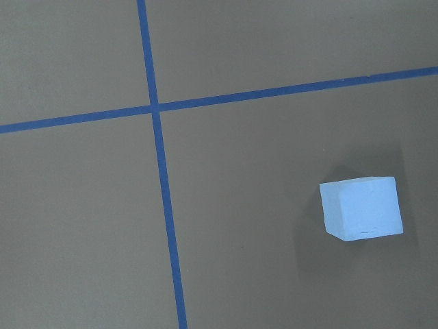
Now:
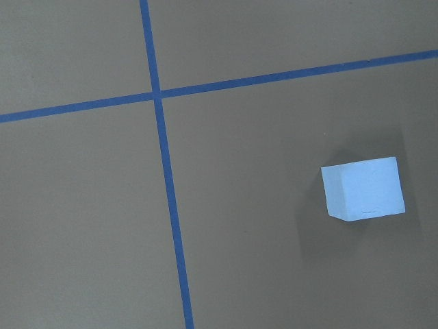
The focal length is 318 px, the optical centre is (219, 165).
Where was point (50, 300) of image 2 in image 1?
[45, 314]
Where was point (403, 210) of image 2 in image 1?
[401, 231]
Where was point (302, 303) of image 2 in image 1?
[298, 321]
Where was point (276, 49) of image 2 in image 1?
[275, 63]
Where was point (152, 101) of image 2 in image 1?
[150, 115]
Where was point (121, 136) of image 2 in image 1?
[118, 149]
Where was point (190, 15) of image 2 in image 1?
[190, 28]
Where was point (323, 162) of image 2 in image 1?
[321, 179]
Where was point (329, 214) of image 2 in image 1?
[327, 231]
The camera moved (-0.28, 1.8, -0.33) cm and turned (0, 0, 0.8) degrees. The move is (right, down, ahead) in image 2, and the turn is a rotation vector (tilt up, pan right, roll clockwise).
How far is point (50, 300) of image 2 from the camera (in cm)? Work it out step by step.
Same point in image 1: (45, 314)
Lens distortion: small
Without the rotation = (45, 314) rotated by (0, 0, -0.8) degrees = (47, 316)
Disparity in y = 316 − 300 = 16 px
Pixels from centre = 316 − 165 = 151 px
Depth = (focal length × move down − pixels from centre × move ahead) ÷ disparity = (318 × 1.8 − 151 × (-0.33)) ÷ 16 = (572.4 − (-49.83)) ÷ 16 = 622.23 ÷ 16 = 38.9 cm
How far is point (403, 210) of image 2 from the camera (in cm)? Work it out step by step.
Same point in image 1: (401, 231)
Lens distortion: small
Without the rotation = (401, 231) rotated by (0, 0, -0.8) degrees = (402, 228)
Disparity in y = 228 − 210 = 18 px
Pixels from centre = 228 − 165 = 63 px
Depth = (focal length × move down − pixels from centre × move ahead) ÷ disparity = (318 × 1.8 − 63 × (-0.33)) ÷ 18 = (572.4 − (-20.79)) ÷ 18 = 593.19 ÷ 18 = 33.0 cm
